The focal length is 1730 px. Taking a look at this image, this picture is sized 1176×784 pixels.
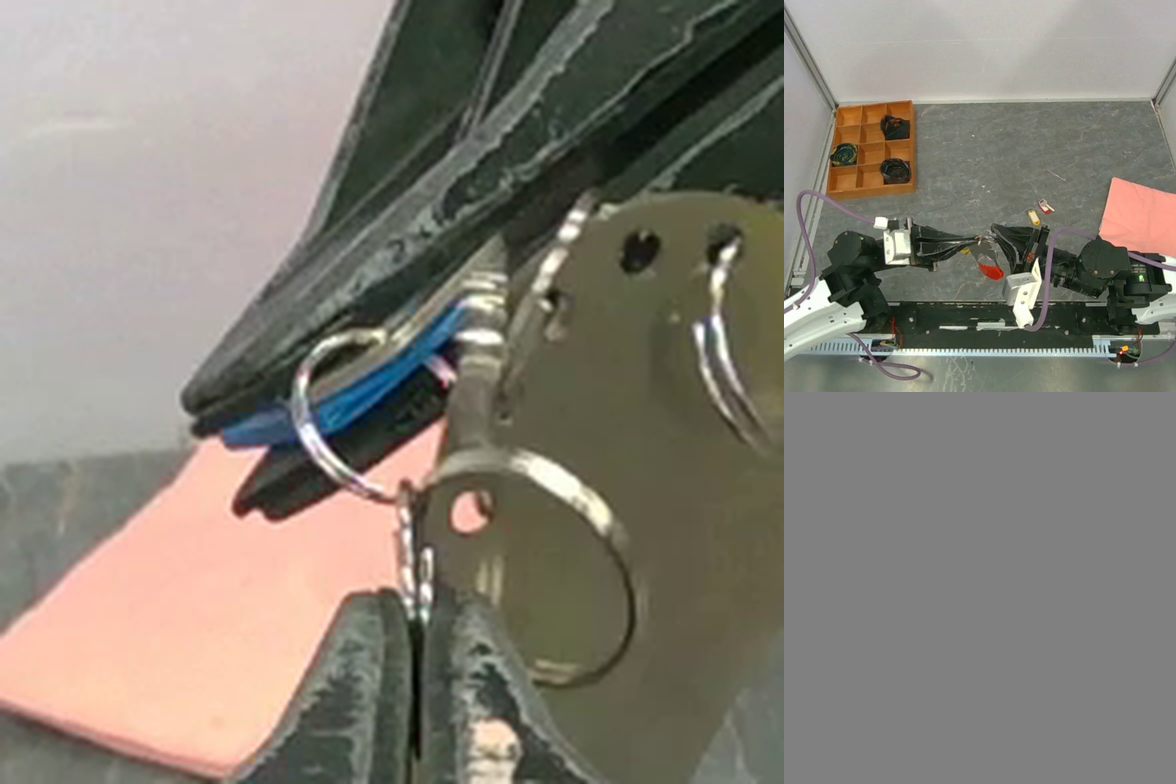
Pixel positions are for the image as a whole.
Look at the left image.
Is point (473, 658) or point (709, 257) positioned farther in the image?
point (709, 257)

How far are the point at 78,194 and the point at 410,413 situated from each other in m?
0.730

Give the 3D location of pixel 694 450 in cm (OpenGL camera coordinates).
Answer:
(2.7, -0.5, -15.4)

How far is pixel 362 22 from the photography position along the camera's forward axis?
0.802 meters

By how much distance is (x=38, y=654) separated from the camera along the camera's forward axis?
0.727m

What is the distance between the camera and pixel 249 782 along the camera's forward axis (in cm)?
10.3

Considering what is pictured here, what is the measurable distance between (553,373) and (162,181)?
0.727 m

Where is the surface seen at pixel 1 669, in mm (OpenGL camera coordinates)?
(-162, -116, -723)

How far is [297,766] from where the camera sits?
4.07 inches

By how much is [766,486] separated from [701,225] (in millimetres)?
24

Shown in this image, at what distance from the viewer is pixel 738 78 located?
0.169m

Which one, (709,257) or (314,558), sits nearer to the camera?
(709,257)

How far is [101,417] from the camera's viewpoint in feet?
3.081

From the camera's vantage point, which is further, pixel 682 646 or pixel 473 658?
pixel 682 646

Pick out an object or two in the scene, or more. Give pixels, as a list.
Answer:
- keyring [530,570]

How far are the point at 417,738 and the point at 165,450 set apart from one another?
791 millimetres

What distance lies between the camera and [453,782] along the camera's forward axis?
102 mm

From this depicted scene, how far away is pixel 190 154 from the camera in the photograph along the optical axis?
85.1cm
